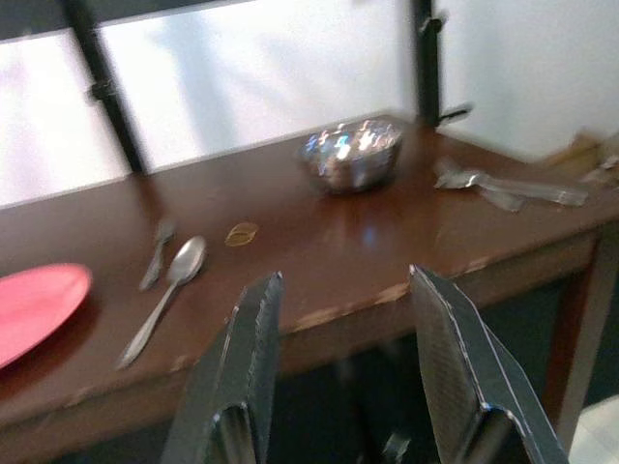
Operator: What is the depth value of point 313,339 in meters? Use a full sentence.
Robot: The distance between the camera and point 313,339 comes out to 0.362 m.
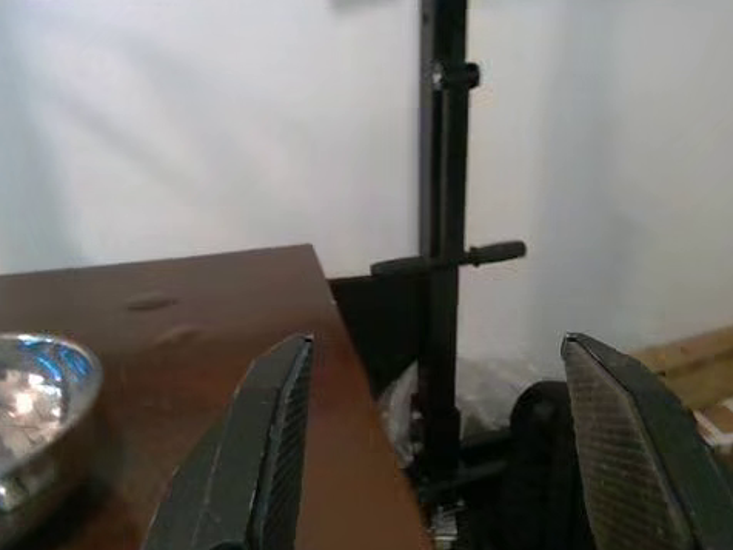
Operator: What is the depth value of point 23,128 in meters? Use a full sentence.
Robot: The distance between the camera and point 23,128 comes out to 0.889 m.
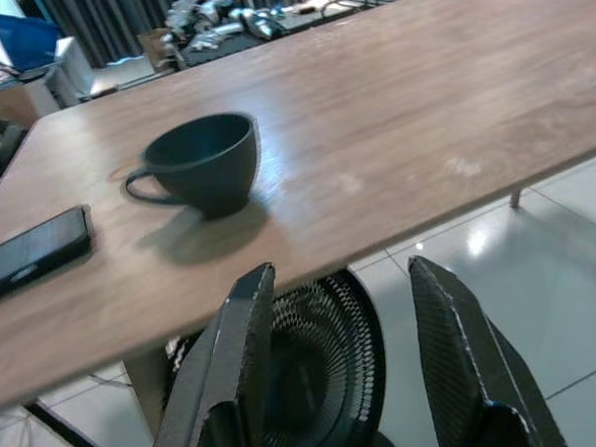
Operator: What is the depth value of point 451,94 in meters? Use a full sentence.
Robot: The distance between the camera and point 451,94 comes out to 0.418 m.
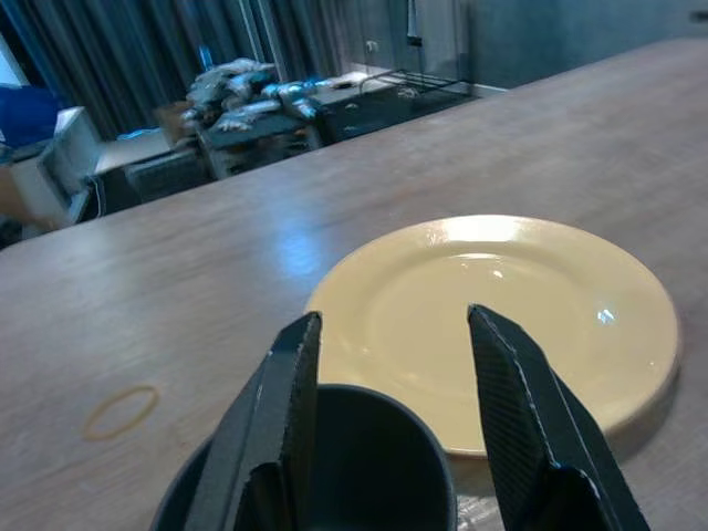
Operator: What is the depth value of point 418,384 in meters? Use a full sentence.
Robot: The distance between the camera and point 418,384 comes out to 0.238 m.
